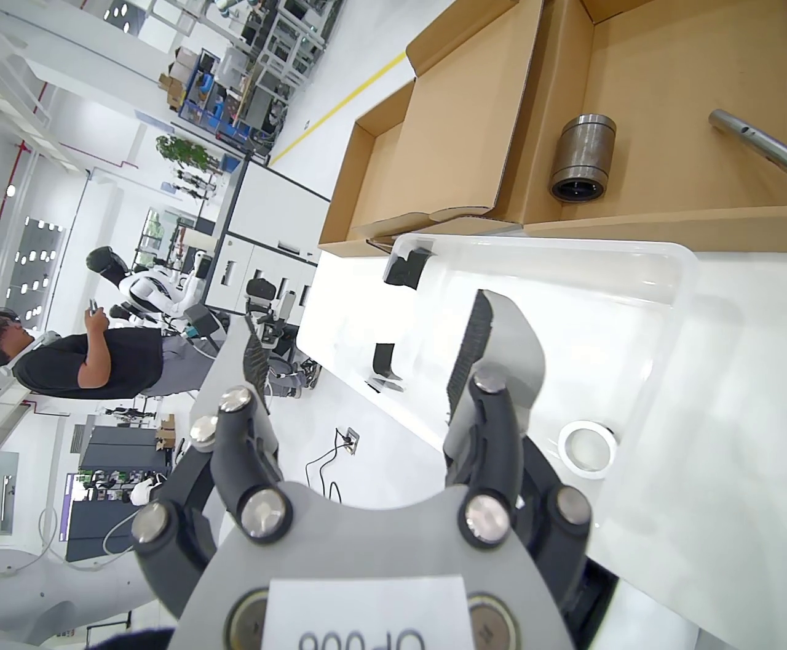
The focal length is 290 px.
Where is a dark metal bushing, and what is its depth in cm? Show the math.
Pixel: (584, 159)
Opposite edges: (574, 203), (592, 113)
Size in pixels = sqrt((592 - 574)^2 + (203 - 113)^2) = 92 px
Physical size: about 8.8 cm
Depth = focal length * physical size / size in pixels = 290 * 8.8 / 92 = 27.7 cm
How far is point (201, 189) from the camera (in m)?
5.380
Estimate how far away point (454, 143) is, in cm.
38.8
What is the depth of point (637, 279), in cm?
25.6
